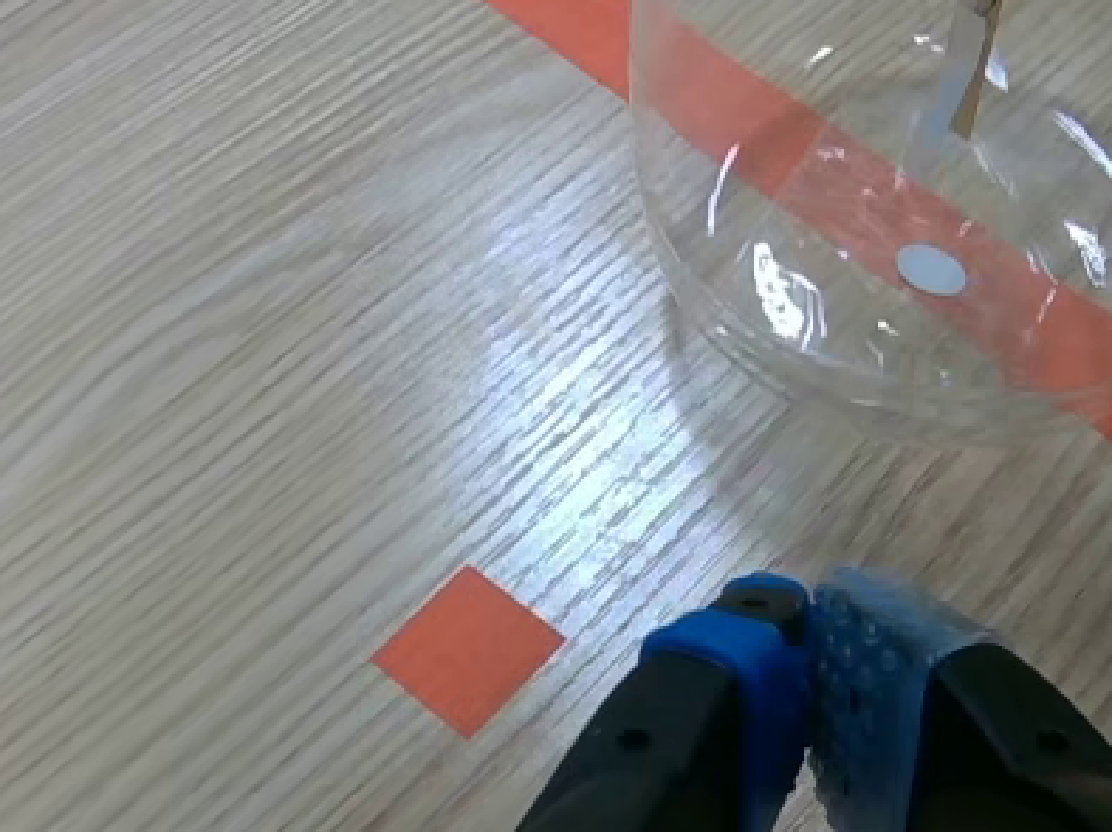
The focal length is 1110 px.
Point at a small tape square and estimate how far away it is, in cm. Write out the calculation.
Position in the image: (472, 647)
Opposite edges: (419, 701), (514, 601)
Size in pixels = √((514 - 419)² + (701 - 601)²) = 138 px
Real size ≈ 1.9 cm
Distance = focal length · real size / size in pixels = 1110 · 1.9 / 138 = 15.3 cm
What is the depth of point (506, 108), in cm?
20.2
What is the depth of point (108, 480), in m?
0.171
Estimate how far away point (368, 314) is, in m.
0.183
